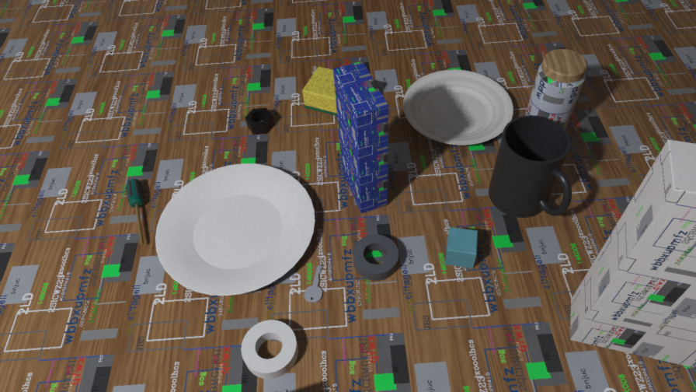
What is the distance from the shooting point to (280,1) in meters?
1.088

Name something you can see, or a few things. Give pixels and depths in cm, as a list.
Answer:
- jar [558, 85]: 73.6 cm
- box [363, 134]: 63.7 cm

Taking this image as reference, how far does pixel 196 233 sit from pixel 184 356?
0.568 ft

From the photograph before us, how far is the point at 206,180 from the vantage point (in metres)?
0.788

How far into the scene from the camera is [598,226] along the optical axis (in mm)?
728

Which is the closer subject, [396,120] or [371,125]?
[371,125]

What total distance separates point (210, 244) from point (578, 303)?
469 mm

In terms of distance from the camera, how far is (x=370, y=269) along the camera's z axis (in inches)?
26.88

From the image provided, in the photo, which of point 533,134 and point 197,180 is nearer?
point 533,134

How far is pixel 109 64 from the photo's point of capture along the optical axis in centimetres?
99.0

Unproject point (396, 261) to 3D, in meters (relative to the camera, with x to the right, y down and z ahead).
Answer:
(0.062, 0.083, 0.688)

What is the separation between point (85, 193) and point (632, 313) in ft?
2.422

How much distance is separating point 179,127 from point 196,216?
194 mm

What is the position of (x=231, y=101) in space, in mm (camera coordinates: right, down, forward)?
(-196, -159, 914)

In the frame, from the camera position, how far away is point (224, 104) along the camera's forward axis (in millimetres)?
910

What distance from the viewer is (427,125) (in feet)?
2.774

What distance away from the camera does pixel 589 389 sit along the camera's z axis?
0.599 m

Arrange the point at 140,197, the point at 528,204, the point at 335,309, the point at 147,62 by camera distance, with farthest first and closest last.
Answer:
1. the point at 147,62
2. the point at 140,197
3. the point at 528,204
4. the point at 335,309
